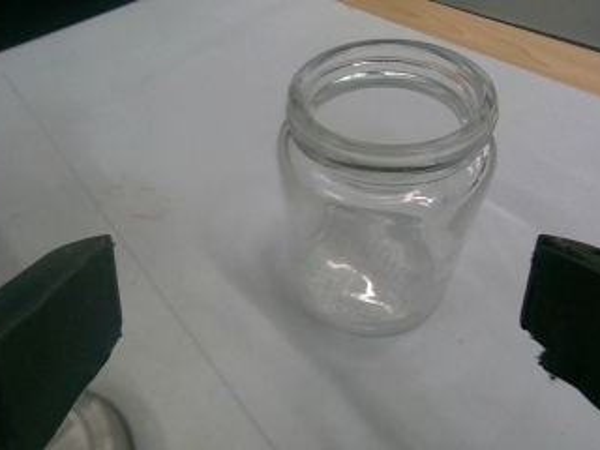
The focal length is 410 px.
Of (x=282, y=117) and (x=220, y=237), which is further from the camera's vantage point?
(x=282, y=117)

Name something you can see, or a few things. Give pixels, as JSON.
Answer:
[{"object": "empty clear glass jar", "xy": [387, 188]}]

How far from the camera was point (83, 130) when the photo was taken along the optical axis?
0.29 meters

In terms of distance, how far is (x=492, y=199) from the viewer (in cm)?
23.2

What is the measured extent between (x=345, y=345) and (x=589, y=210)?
15.5cm

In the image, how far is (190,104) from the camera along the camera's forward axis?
308 mm

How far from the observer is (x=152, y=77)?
336 millimetres

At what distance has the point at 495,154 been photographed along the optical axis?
0.818 feet

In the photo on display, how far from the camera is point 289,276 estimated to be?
0.672 feet

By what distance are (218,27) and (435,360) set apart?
35.6cm

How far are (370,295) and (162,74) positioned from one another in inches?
10.32

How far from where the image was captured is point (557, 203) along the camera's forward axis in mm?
229

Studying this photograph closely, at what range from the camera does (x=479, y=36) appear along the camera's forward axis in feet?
1.23

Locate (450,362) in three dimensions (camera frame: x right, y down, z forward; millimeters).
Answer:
(63, 58, 174)

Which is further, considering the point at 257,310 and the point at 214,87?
the point at 214,87

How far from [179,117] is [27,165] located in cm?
10.9

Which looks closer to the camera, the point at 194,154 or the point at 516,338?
the point at 516,338

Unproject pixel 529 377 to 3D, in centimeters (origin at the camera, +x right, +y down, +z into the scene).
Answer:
(9.3, 6.2, 16.8)
